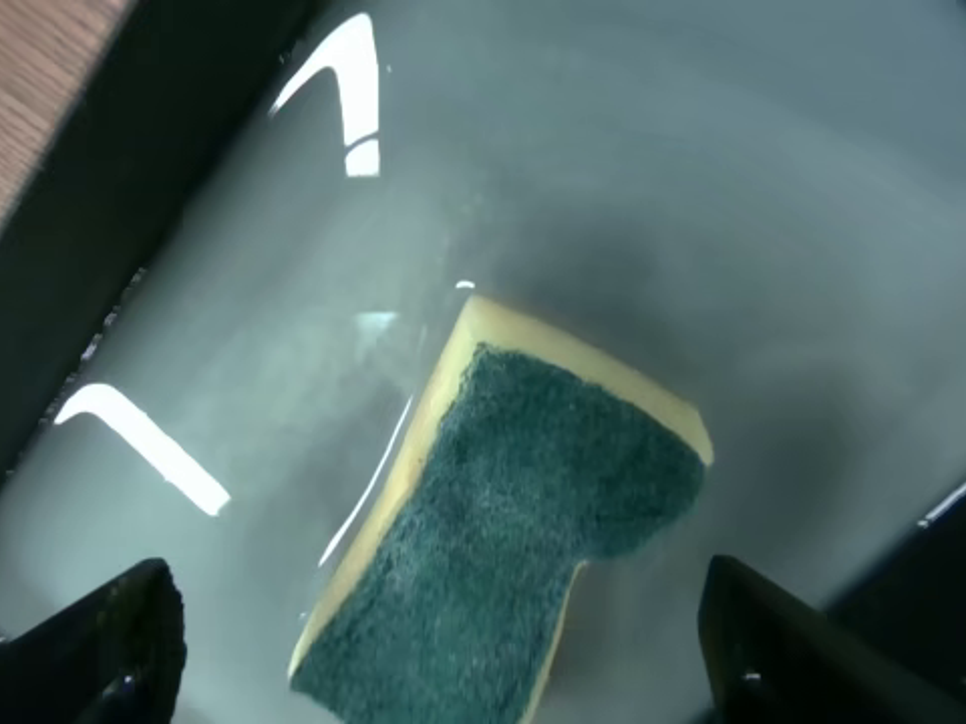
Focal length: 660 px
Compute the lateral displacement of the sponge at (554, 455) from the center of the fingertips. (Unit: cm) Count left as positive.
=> -2.1
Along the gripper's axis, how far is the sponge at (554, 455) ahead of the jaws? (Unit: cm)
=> 2.9
